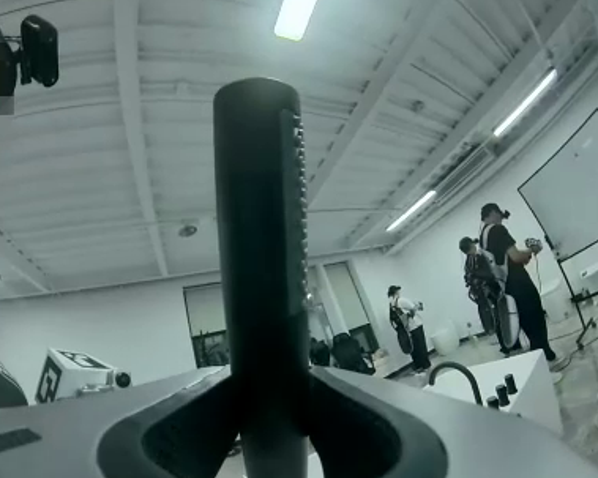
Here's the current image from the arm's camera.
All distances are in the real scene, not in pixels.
How far does the spot at (370, 330) sit from the spot at (112, 156)?
Answer:
My estimate is 4.70 m.
Does the gap between the lens and the spot at (183, 60) exceed 3 m? True or false?
Answer:
False.
Seen from the camera, which is farther off, the spot at (114, 355) or the spot at (370, 330)?
Answer:
The spot at (370, 330) is farther.
Depth of the spot at (95, 188) from the viewer?
Answer:
About 1.68 m.
I'd like the distance from the camera to the spot at (131, 202).
Answer:
The spot at (131, 202) sits about 2.00 m away.
